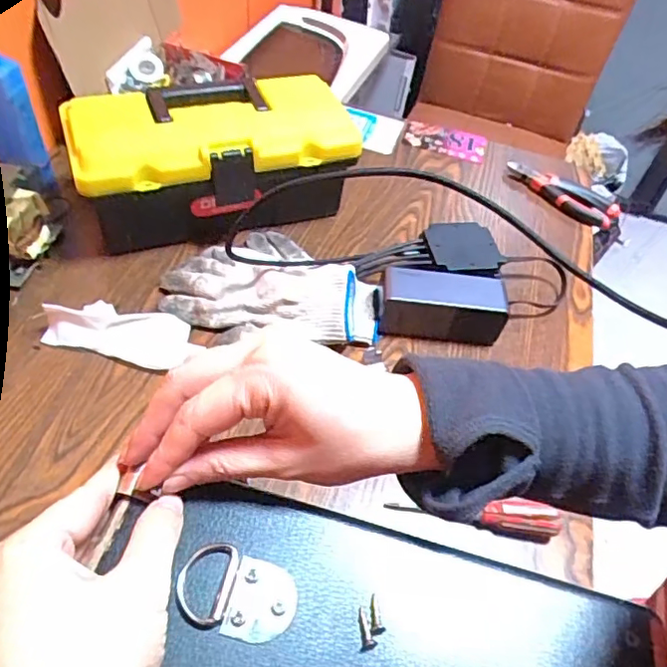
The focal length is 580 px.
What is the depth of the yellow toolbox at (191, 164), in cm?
63.9
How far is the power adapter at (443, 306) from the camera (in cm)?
59.8
